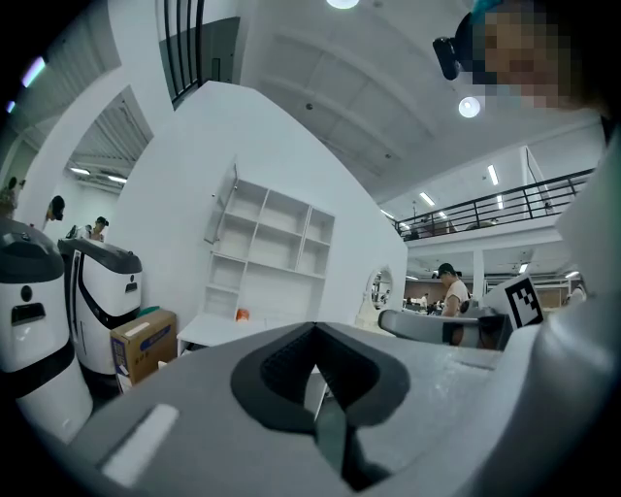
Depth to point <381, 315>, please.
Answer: It's 14 cm away.
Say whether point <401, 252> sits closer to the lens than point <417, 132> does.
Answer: Yes
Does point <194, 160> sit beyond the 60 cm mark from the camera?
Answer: Yes
